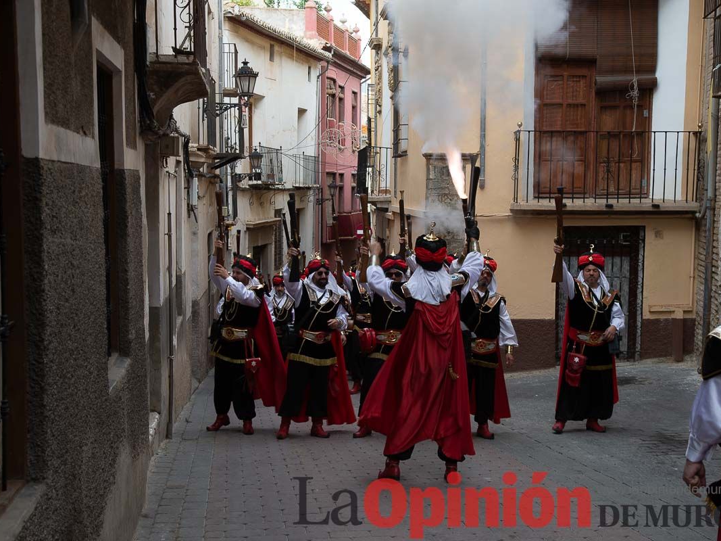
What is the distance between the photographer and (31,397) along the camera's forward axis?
11.3 feet

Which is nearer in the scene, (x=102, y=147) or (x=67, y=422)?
(x=67, y=422)

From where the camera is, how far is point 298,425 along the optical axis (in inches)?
432

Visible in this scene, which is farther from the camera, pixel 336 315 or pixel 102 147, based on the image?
pixel 336 315

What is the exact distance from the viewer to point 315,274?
985cm

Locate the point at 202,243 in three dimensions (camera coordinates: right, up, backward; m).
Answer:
(-2.64, 0.45, -15.57)

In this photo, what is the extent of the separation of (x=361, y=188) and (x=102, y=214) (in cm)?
1825

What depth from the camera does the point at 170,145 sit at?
9.15 meters

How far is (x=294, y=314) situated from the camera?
1011cm

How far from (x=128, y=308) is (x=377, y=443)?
4.27 metres

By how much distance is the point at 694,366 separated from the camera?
1432 cm

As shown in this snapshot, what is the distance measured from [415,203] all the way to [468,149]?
2644mm

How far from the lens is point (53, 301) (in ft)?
11.8

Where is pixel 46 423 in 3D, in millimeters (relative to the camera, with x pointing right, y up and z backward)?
(-1170, -570, -3476)

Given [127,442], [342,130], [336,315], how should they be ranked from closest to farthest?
[127,442] < [336,315] < [342,130]

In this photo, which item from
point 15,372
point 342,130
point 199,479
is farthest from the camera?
point 342,130

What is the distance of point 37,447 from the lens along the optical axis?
3.45m

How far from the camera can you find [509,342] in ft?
32.0

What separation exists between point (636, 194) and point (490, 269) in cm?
616

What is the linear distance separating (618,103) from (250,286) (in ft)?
26.4

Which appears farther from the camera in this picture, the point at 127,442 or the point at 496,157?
the point at 496,157

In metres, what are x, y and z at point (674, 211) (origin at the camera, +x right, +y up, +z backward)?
(4.89, 0.92, -14.48)

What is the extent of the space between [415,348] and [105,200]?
9.44ft
